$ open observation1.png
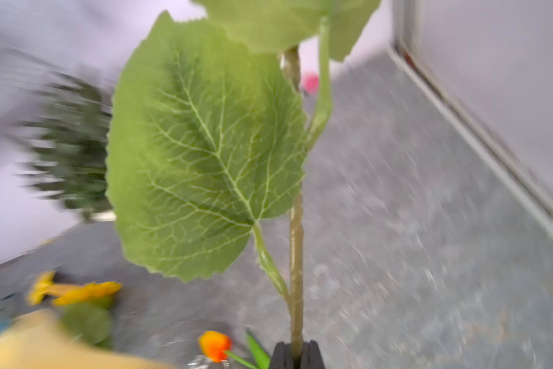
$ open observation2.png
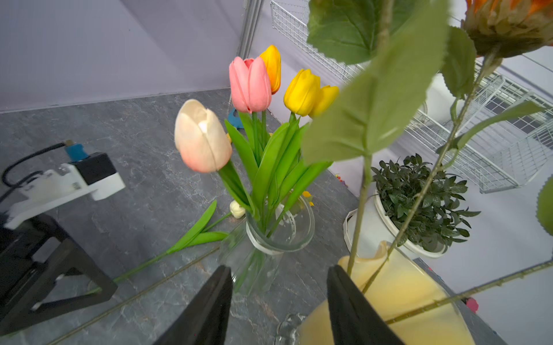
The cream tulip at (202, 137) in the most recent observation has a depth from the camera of 123 mm.
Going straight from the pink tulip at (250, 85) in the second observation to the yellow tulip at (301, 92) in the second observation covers 71 mm.
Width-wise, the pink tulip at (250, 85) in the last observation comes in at 33 mm.
